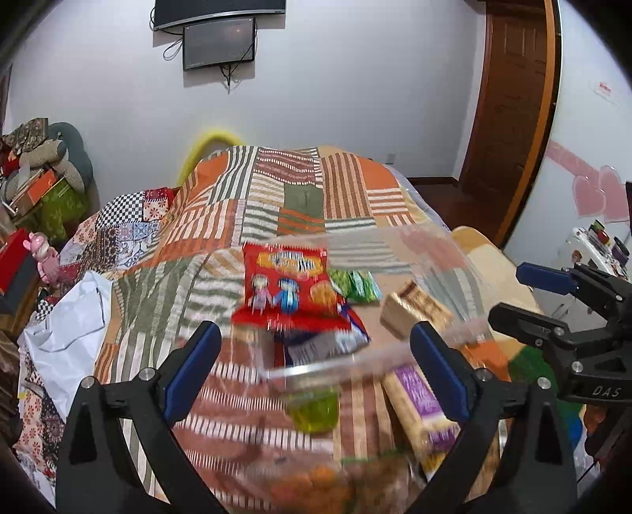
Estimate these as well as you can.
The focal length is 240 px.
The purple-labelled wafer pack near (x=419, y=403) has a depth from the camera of 16.3 centimeters.
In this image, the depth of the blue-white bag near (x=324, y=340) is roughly 22.1 centimeters.
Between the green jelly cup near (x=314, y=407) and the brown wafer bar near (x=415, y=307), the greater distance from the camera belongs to the brown wafer bar.
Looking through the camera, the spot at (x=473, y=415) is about 4.8 centimeters away.
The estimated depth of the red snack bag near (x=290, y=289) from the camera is 19.5 centimeters.
